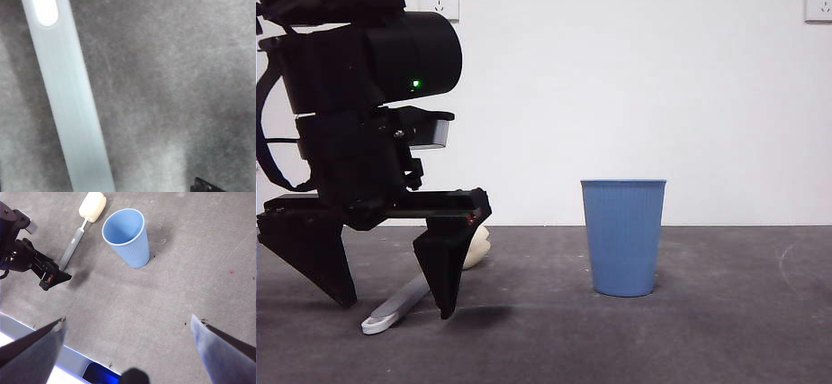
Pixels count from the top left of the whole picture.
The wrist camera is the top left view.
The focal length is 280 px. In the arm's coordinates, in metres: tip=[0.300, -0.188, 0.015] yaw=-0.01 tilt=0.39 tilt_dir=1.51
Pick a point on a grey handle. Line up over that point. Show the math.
Grey handle: pixel (74, 123)
Spot straight below the gripper: (97, 188)
Gap right in the image ≈ -0.009 m
Gap up in the image ≈ 0.029 m
Image right, in the arm's axes = (cos(yaw), sin(yaw)) = (cos(-0.01), sin(-0.01)) = (1.000, -0.010)
Image up, in the arm's axes = (-sin(yaw), cos(yaw)) = (0.010, 1.000)
Move = gap right × image right + gap up × image up = -0.009 × (1.000, -0.010) + 0.029 × (0.010, 1.000) = (-0.009, 0.029) m
New position = tip + move = (0.300, -0.188) + (-0.009, 0.029) = (0.291, -0.159) m
Length of the move = √((-0.009)² + 0.029²) = 0.030 m
Lined up already (within 0.02 m)? 0.030 ≥ 0.02, so no
